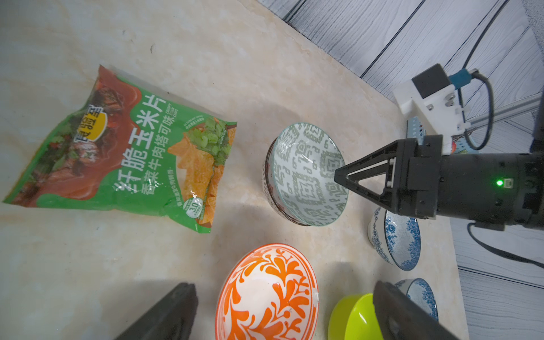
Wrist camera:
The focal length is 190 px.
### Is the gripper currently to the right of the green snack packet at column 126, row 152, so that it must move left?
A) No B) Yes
B)

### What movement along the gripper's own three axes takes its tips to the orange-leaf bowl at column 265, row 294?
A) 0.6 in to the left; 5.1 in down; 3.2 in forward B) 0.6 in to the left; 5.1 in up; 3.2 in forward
A)

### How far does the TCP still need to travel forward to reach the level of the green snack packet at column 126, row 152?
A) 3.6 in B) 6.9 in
A)

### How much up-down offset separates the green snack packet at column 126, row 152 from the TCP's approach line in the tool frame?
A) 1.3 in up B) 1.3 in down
A)

